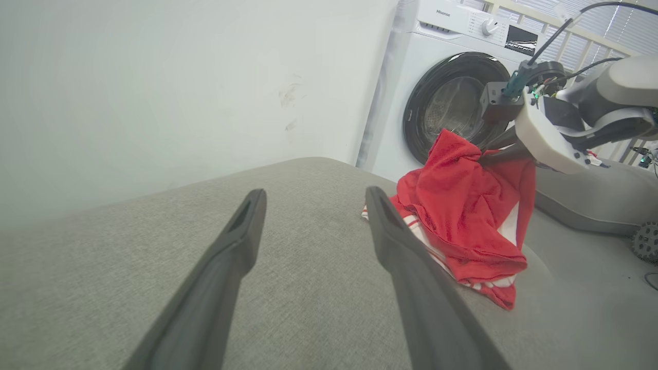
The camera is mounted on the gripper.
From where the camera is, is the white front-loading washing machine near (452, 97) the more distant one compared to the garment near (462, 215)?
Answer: Yes.
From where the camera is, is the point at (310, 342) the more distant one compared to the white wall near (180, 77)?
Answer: No.
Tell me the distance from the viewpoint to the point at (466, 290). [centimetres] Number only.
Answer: 27.0
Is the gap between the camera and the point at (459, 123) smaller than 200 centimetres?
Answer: Yes.
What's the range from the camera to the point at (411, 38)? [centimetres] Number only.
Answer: 93.5
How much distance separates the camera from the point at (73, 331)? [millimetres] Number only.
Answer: 149
